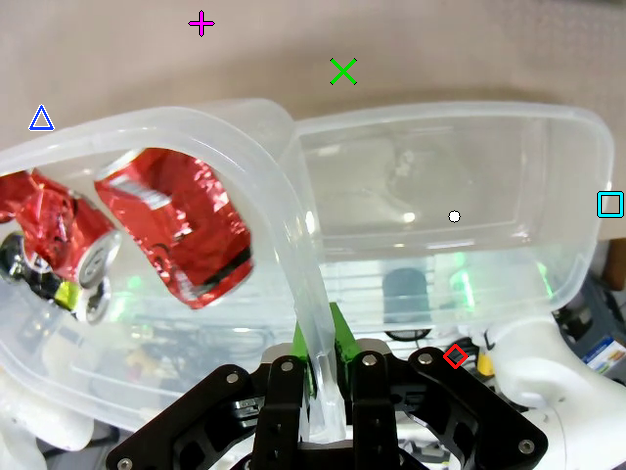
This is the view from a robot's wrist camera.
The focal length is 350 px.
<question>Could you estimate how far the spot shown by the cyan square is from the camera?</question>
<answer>32.7 cm.</answer>
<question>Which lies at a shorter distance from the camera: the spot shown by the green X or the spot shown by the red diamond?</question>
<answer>The spot shown by the green X.</answer>
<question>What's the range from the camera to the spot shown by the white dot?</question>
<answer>37.2 cm.</answer>
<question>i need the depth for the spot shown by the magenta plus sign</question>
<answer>28.5 cm.</answer>
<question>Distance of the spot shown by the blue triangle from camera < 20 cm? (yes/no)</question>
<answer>No.</answer>
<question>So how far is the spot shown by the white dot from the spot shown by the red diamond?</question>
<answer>45.0 cm.</answer>
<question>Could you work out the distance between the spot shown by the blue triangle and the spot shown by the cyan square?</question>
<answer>74.2 cm.</answer>
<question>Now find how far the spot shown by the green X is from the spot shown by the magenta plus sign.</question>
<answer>14.7 cm.</answer>
